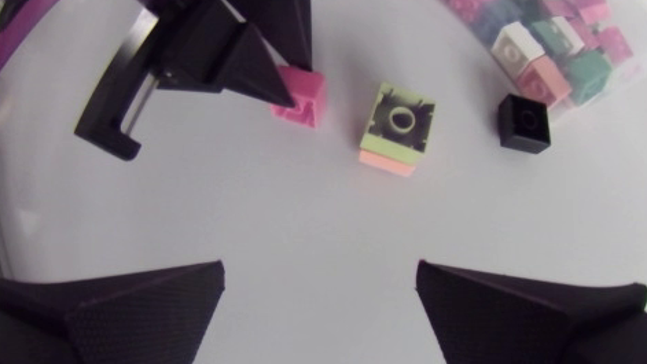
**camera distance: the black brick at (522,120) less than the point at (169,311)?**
no

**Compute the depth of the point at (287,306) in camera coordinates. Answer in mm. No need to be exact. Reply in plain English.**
It's about 172 mm away.

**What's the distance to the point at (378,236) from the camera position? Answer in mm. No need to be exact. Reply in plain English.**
Roughly 179 mm from the viewpoint.

